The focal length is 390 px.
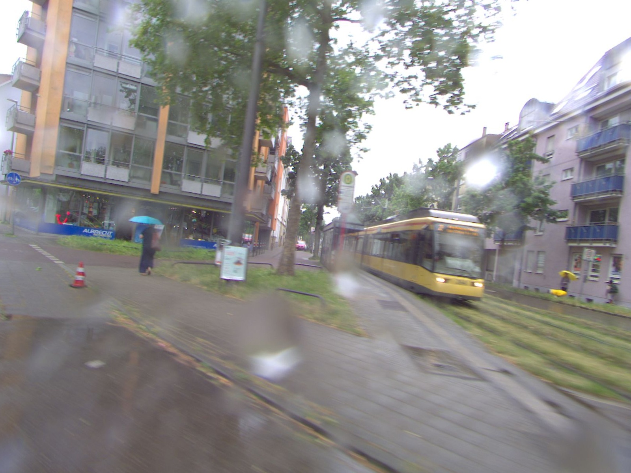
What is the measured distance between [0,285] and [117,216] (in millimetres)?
15957

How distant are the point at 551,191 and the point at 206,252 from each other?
24.2 meters

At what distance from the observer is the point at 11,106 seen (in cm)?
869

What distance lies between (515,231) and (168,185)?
77.6 feet

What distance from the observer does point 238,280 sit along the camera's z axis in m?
10.4

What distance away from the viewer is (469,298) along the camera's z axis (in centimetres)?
1311

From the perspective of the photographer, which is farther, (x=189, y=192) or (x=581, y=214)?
(x=581, y=214)

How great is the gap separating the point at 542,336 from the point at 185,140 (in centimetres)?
2047

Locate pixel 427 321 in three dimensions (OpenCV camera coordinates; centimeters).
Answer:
(255, 188, 883)

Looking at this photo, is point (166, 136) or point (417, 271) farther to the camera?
point (166, 136)

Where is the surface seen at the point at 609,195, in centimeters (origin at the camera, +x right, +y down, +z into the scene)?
(1662, -223, 2194)

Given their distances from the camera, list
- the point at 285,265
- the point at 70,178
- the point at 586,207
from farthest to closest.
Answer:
1. the point at 586,207
2. the point at 70,178
3. the point at 285,265

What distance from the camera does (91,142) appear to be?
72.2 feet

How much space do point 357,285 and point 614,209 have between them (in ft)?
71.2

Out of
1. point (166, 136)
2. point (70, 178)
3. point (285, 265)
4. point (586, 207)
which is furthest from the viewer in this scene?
point (586, 207)

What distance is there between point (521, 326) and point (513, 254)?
3179 centimetres

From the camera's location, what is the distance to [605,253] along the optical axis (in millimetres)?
22245

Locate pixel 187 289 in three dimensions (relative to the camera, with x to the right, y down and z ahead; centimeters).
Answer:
(-323, 130, 986)

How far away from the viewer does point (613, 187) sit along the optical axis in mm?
21546

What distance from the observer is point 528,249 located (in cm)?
2980

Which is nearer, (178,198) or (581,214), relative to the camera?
(178,198)

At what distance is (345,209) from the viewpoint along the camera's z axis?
1298cm

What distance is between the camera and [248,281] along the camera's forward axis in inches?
444
